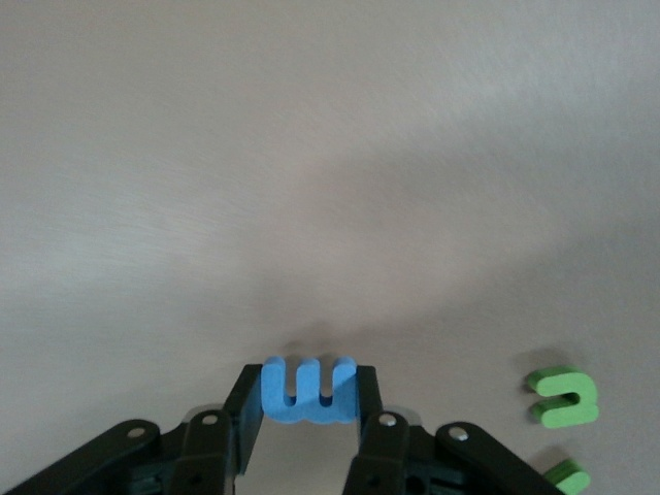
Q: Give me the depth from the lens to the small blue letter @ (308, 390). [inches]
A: around 5.9 in
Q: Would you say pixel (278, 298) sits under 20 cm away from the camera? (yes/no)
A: yes
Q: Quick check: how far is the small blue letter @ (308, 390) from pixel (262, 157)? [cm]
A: around 9.4 cm
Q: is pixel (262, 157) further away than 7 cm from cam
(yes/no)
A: yes
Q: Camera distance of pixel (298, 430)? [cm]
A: around 17.8 cm
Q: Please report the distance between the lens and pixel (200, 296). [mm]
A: around 172 mm
